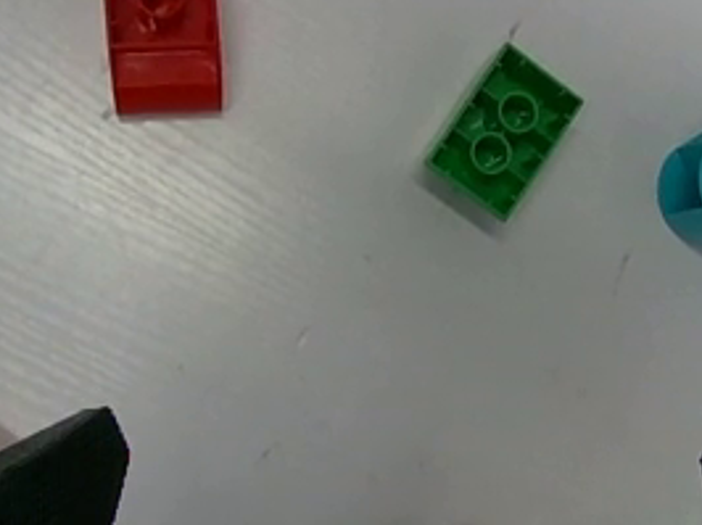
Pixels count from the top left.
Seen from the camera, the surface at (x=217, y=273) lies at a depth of 324 mm.
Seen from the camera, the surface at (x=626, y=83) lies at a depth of 348 mm.
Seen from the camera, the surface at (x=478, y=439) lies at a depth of 334 mm.
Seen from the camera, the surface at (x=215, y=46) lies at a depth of 311 mm.
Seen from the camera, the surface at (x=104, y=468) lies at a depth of 147 mm.
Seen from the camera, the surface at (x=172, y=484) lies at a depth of 318 mm.
